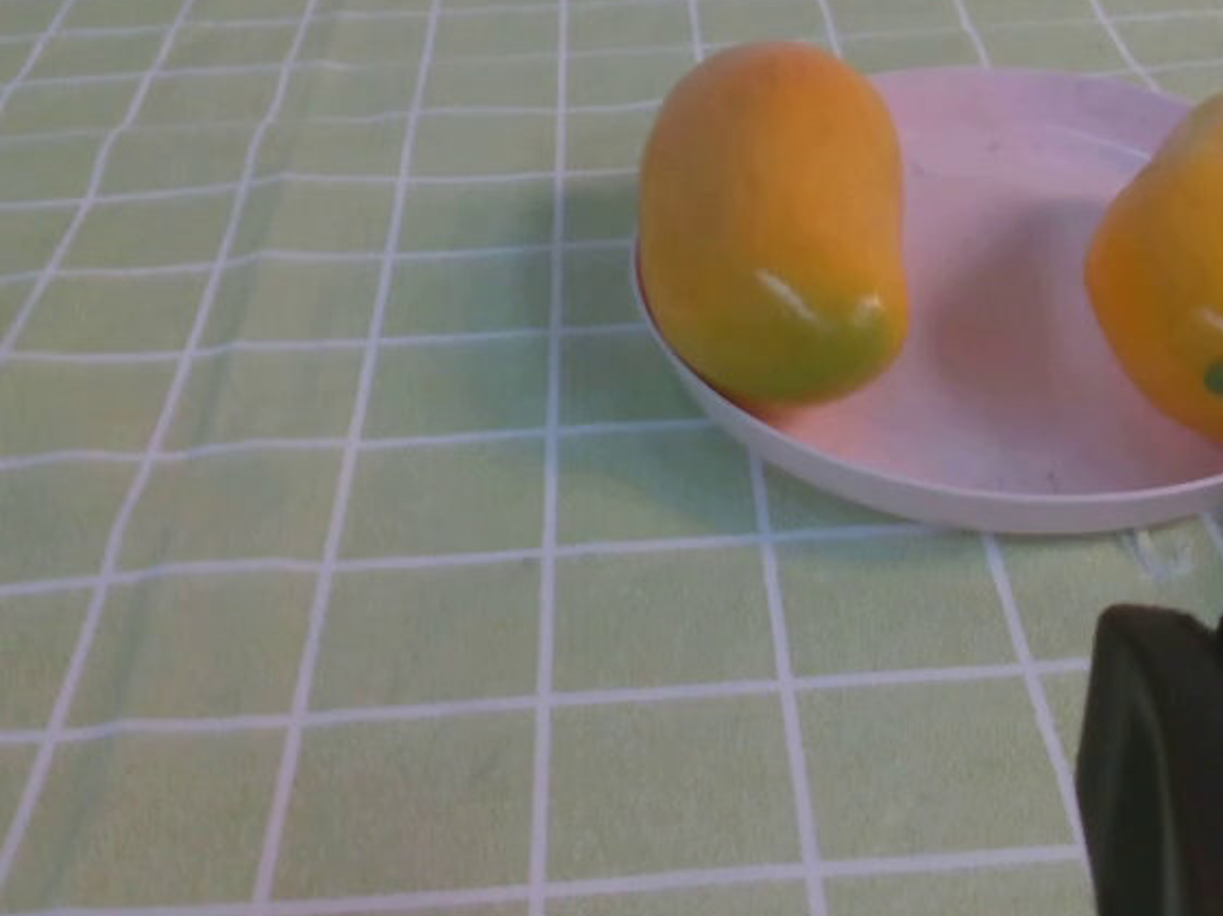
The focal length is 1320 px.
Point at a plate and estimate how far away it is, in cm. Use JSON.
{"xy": [1006, 424], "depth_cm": 31.5}
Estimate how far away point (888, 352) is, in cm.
28.2
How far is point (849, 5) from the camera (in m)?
0.490
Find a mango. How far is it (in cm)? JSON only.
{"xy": [772, 275], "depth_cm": 27.7}
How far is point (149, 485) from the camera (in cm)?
31.3
